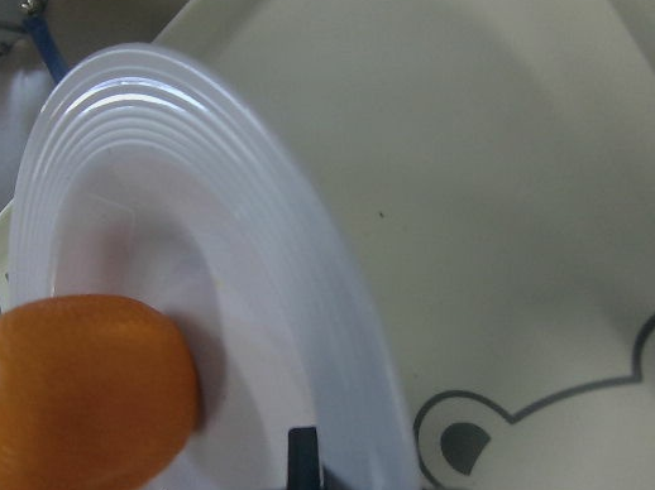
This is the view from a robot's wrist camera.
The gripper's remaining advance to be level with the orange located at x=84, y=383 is 2.9 centimeters.
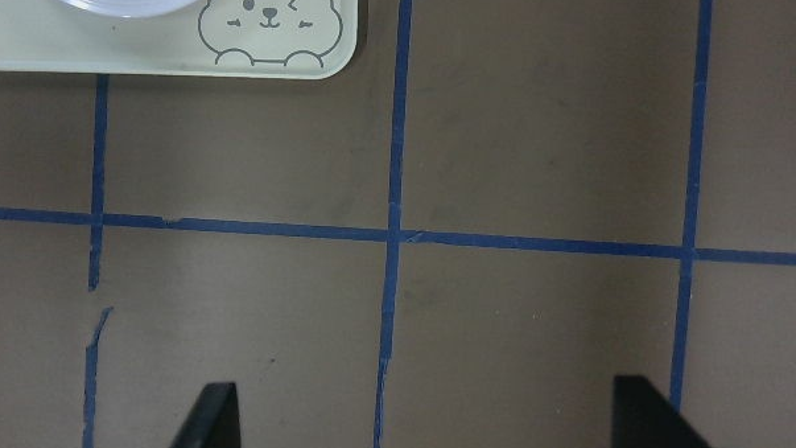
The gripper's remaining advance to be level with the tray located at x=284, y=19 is 35.2 centimeters.
